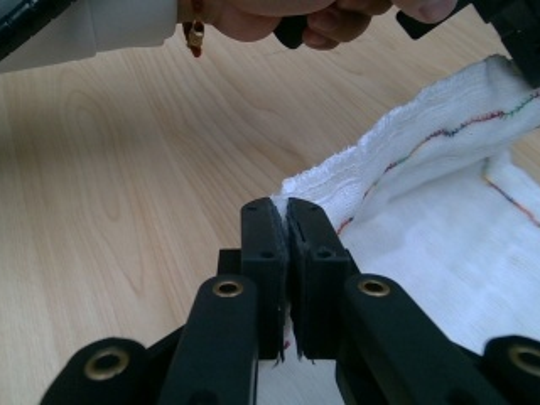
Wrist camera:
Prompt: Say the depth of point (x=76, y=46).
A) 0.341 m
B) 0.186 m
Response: B) 0.186 m

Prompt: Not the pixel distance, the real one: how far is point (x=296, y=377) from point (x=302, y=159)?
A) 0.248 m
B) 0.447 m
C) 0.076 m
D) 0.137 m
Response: D) 0.137 m

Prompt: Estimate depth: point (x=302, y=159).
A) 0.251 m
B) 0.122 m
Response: A) 0.251 m

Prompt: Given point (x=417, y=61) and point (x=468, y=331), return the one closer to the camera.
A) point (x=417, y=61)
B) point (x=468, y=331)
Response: B) point (x=468, y=331)

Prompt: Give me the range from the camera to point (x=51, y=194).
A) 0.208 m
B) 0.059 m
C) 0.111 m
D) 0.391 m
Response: A) 0.208 m

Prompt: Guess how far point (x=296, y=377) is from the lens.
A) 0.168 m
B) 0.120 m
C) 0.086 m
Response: A) 0.168 m

